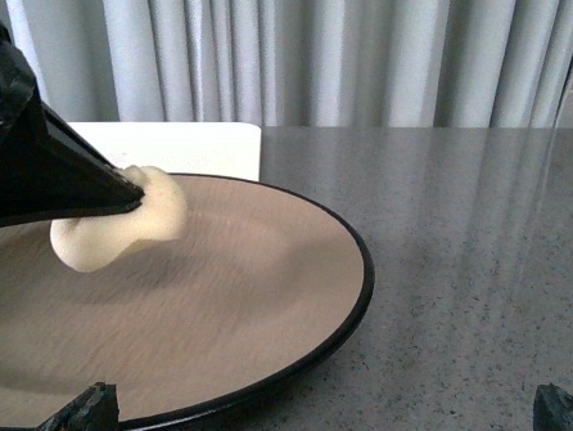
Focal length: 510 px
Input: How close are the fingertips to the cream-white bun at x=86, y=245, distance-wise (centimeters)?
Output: approx 16.5 cm
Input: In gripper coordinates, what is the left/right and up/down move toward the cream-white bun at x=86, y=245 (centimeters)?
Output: left 9.3 cm / down 3.0 cm
